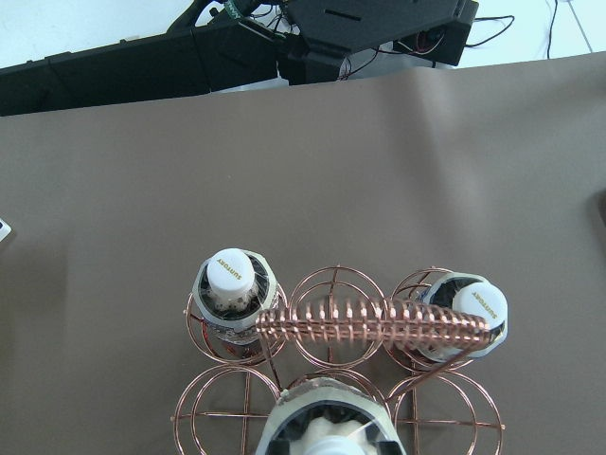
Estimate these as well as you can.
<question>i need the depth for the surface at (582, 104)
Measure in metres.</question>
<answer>0.594 metres</answer>
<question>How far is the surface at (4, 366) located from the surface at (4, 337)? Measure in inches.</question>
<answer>1.2 inches</answer>
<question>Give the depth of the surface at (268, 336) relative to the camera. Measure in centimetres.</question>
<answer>18.1 centimetres</answer>
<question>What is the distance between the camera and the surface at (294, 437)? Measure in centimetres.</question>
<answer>21.1 centimetres</answer>
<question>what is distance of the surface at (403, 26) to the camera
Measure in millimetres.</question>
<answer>589 millimetres</answer>
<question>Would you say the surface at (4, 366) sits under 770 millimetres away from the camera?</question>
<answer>Yes</answer>
